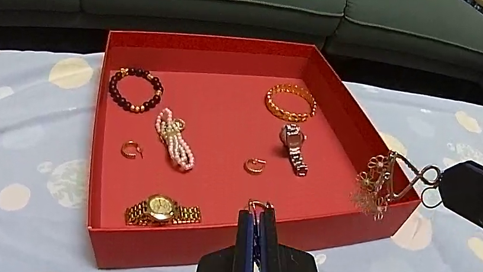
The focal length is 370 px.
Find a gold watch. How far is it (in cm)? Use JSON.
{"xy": [160, 210], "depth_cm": 24.7}
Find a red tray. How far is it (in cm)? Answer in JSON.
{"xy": [216, 79], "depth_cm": 40.8}
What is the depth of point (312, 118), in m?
0.40
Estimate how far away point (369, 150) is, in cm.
32.9
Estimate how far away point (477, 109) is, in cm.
53.7
